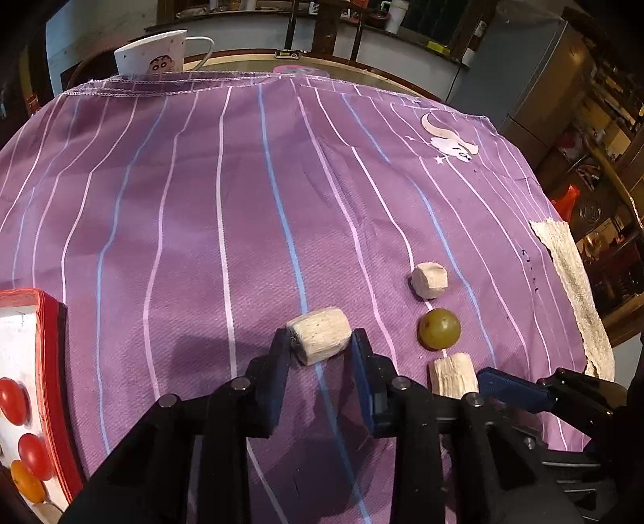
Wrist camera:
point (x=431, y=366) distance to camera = 13.0 centimetres
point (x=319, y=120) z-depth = 23.3 centimetres
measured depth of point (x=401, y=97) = 34.8 centimetres
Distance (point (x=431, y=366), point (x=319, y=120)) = 25.3 centimetres
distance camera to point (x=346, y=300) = 14.2 centimetres
